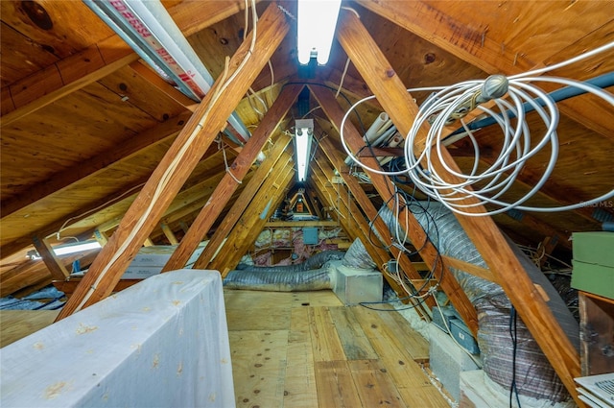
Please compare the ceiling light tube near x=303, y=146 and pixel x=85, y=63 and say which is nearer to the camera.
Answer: pixel x=85, y=63
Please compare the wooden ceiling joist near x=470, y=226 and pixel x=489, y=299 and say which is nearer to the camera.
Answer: wooden ceiling joist near x=470, y=226
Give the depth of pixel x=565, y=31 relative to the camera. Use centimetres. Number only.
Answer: 94.6
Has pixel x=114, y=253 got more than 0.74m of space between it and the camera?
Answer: yes
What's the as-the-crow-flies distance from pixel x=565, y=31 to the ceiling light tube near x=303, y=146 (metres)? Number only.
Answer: 1.511
